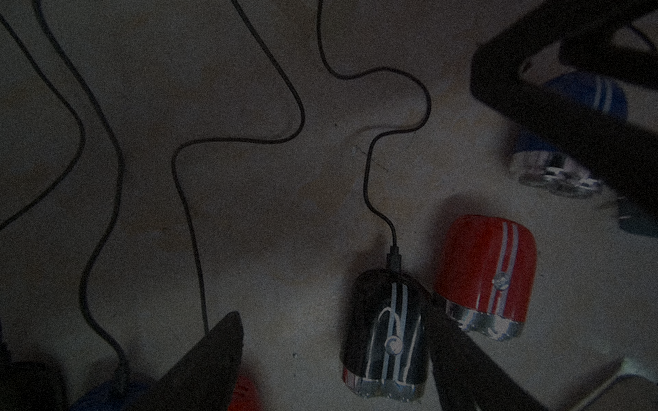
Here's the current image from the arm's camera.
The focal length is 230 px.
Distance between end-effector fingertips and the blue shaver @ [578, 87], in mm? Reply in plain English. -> Distance from the fingertips to the blue shaver @ [578, 87]: 196mm.
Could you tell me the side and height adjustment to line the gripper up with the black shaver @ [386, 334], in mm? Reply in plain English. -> Relative to where the gripper currently aims, the black shaver @ [386, 334] lies 33mm to the right and 40mm down.
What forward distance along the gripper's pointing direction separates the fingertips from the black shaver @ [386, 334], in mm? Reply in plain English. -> Projected onto the approach axis, the distance from the fingertips to the black shaver @ [386, 334] comes to 25mm.
